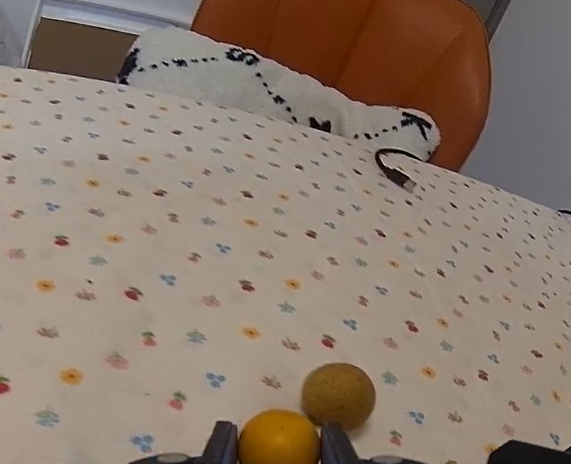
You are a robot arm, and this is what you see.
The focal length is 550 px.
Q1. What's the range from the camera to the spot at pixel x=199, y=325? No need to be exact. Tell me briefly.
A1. It's roughly 9 inches from the lens.

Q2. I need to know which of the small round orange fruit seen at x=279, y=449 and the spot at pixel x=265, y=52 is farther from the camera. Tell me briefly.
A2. The spot at pixel x=265, y=52 lies farther out.

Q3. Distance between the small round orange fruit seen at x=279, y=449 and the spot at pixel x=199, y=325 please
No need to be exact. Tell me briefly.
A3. Approximately 4 inches.

